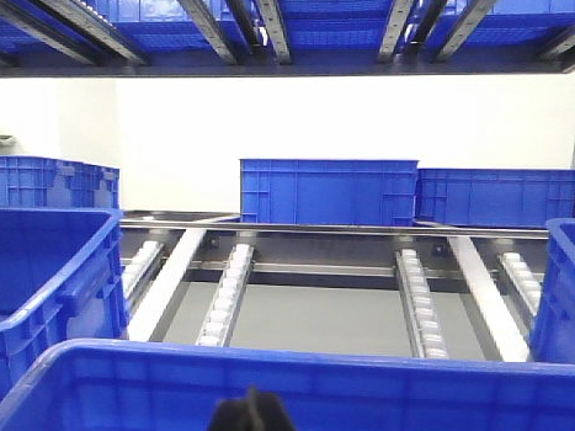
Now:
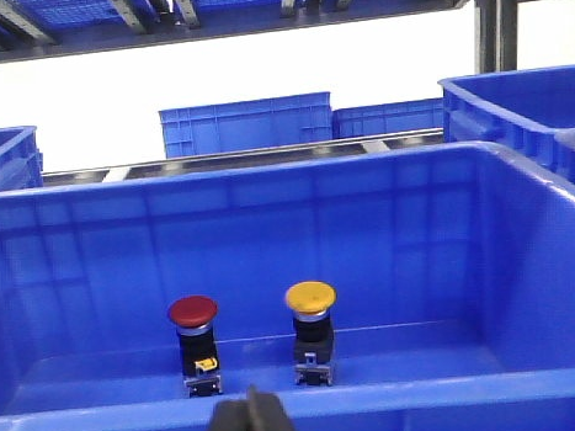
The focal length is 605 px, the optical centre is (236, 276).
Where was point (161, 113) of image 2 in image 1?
[243, 162]
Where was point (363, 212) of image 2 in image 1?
[456, 419]
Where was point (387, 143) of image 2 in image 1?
[475, 243]
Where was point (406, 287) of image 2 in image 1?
out of view
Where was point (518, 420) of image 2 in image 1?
out of view
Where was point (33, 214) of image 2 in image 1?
[111, 367]
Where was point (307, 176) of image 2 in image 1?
[400, 377]
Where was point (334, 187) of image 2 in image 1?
[428, 392]
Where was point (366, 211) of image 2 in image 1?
[459, 419]
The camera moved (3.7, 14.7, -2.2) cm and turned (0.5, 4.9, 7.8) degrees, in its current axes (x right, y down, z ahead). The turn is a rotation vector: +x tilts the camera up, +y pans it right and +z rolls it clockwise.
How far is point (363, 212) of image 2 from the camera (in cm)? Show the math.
Same point in image 1: (456, 419)
Lens distortion: small
Without the rotation = (456, 419) rotated by (-0.5, -4.9, -7.8) degrees = (417, 394)
Shift in y = 394 - 212 = 182 px
Pixels from centre = 394 - 276 = 118 px
Depth = (focal length * move down - pixels from centre * move ahead) / shift = (605 * 14.7 - 118 * (-2.2)) / 182 = (8893.5 - (-259.6)) / 182 = 9153.1 / 182 = 50.3 cm
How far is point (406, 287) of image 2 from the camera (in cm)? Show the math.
Same point in image 1: out of view, so can't triangulate
Depth by eye ≈ 53.5 cm
